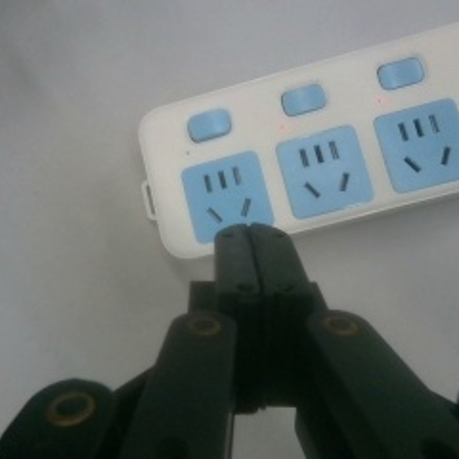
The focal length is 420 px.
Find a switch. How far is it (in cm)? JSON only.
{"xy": [209, 123], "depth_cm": 18.0}
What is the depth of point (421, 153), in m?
0.170
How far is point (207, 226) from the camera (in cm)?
17.8
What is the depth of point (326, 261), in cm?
19.9
